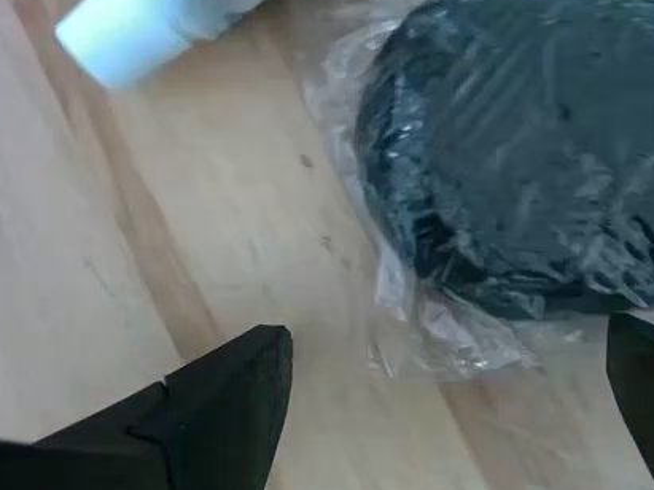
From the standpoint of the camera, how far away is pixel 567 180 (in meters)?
0.103

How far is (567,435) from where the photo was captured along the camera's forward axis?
0.356 ft

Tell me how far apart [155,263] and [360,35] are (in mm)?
68

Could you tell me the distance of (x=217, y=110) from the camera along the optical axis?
0.118 meters

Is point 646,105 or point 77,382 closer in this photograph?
point 646,105

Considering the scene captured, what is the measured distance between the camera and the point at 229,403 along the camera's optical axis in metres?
0.079

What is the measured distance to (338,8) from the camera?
11.4cm

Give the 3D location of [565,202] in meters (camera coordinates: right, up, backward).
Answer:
(0.050, 0.009, -0.103)

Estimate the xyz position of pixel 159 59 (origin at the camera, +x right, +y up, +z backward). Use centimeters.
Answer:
(-3.3, 3.7, -10.7)

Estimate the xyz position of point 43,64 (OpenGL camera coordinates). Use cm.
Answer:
(-6.2, 4.0, -12.3)

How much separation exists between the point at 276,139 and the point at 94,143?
0.132 ft

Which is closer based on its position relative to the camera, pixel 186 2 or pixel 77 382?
pixel 186 2

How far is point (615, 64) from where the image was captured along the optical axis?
101mm

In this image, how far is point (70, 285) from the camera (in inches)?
4.79

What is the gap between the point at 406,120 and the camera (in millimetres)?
108

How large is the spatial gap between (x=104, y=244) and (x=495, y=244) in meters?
0.086

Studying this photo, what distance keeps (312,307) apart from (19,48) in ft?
0.284

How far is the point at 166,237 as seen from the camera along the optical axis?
0.119 m

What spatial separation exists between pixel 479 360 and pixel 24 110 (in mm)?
115
